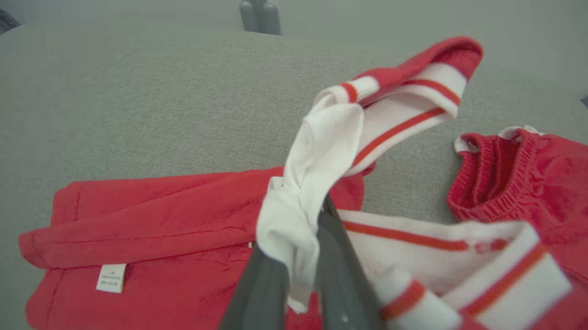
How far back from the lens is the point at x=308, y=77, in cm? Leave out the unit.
28.8
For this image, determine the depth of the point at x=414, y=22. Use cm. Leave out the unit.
54.8
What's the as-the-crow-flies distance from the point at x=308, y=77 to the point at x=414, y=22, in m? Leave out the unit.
0.452
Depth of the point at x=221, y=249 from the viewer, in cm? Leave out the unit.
19.5
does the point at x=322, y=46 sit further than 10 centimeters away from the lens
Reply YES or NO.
YES
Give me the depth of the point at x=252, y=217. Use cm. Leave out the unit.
19.7
